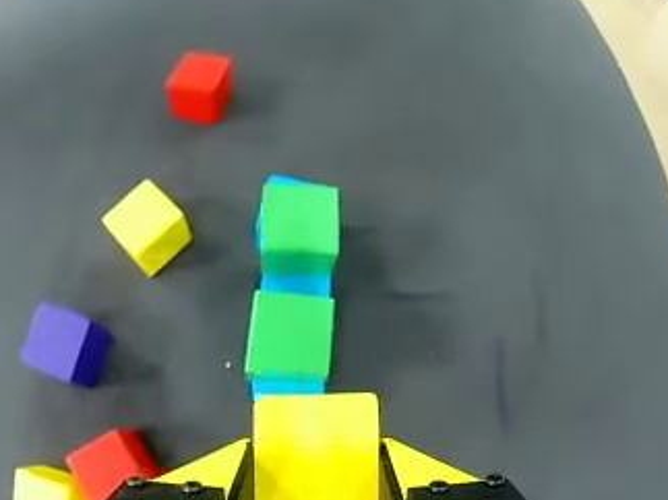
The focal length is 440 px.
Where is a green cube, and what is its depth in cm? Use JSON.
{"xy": [288, 344], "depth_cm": 15.3}
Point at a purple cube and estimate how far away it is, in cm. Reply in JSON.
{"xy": [67, 344], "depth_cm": 16.6}
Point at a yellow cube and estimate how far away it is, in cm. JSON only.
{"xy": [149, 228], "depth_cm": 18.9}
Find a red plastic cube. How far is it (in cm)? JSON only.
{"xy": [201, 79], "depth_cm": 22.1}
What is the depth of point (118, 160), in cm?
23.0
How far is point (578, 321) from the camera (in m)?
0.239
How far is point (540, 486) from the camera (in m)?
0.204
